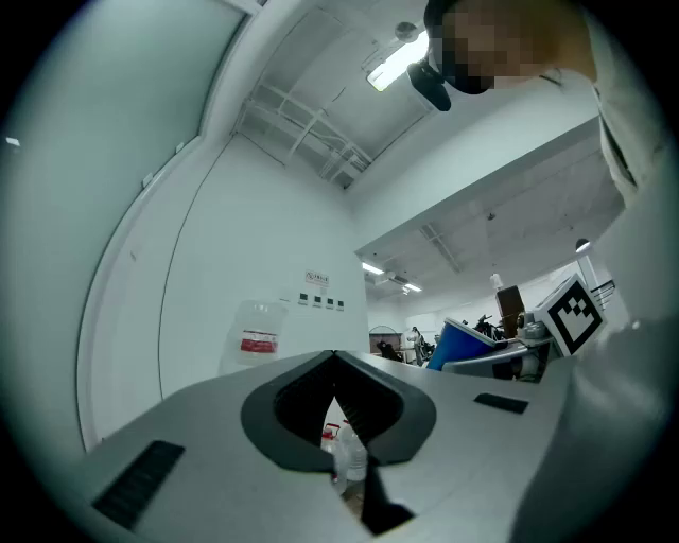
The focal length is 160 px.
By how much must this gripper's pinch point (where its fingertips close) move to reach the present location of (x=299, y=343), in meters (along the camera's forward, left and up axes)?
(1.015, 0.299, -0.490)

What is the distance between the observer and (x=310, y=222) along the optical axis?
166.3cm

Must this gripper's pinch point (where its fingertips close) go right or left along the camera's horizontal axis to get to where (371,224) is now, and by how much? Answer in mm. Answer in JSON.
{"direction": "right", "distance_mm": 407}

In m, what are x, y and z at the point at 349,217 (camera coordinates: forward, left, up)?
(2.266, -0.161, 0.777)

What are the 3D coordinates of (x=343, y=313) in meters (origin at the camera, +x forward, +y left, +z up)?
(1.537, -0.046, -0.417)

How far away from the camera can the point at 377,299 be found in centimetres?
703.3

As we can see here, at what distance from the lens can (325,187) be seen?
6.957 ft

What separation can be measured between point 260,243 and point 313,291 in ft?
1.952

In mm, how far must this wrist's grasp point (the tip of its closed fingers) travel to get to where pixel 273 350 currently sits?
834

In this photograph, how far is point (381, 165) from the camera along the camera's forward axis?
2.037m

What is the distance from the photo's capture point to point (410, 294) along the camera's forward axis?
6.781m

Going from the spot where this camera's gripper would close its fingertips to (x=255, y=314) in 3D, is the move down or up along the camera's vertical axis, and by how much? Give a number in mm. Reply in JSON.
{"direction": "down", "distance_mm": 174}

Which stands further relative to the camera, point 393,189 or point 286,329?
point 393,189

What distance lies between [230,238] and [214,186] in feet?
1.656

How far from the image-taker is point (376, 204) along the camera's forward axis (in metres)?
1.961

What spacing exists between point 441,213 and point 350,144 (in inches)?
55.94

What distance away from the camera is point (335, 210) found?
6.840 feet

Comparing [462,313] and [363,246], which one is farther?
[462,313]

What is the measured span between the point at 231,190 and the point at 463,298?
24.201ft

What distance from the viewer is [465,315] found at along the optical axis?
201.60 inches

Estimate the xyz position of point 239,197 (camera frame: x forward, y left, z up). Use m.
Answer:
(1.152, 0.834, 0.617)

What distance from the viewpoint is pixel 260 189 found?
1334 millimetres

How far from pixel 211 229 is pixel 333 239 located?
48.42 inches

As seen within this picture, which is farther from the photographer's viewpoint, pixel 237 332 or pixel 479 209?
pixel 479 209

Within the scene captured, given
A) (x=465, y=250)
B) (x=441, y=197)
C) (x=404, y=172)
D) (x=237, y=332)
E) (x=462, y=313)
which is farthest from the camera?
(x=462, y=313)

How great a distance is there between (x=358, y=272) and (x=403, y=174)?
1.337 meters

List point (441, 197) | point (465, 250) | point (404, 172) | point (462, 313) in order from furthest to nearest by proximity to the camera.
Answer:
point (462, 313), point (465, 250), point (404, 172), point (441, 197)
